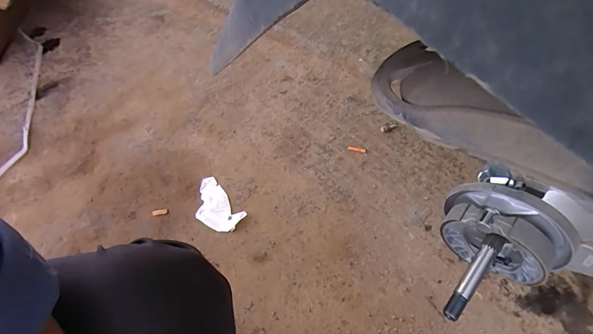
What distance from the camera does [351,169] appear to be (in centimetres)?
69.8

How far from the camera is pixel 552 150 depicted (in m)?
0.18

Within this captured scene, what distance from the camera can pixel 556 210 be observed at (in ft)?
1.03

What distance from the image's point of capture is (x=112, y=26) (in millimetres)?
1109

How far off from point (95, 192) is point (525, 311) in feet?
2.87

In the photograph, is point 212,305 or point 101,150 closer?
point 212,305

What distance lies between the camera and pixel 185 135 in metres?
0.79

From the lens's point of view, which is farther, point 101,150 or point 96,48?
point 96,48

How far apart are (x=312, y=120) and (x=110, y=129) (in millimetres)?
548

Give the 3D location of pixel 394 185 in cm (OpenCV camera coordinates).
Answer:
(20.7, 3.9, 67.2)

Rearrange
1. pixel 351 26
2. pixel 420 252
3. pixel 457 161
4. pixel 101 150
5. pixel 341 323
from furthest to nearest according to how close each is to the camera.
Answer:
pixel 351 26
pixel 101 150
pixel 457 161
pixel 420 252
pixel 341 323

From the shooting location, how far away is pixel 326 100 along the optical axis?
82.6 centimetres

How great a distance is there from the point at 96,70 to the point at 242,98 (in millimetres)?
510

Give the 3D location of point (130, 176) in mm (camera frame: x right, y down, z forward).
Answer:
(-395, 22, 746)

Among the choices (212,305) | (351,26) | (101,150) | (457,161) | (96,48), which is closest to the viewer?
(212,305)

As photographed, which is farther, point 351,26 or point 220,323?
point 351,26

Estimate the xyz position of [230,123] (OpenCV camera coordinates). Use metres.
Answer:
(-0.168, -0.110, 0.799)

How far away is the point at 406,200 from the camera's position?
2.141ft

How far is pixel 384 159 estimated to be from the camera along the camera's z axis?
710 millimetres

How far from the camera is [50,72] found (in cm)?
98.4

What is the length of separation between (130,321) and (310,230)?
18.43 inches

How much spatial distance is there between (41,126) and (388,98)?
0.95 m

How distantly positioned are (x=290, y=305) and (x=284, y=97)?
519 mm
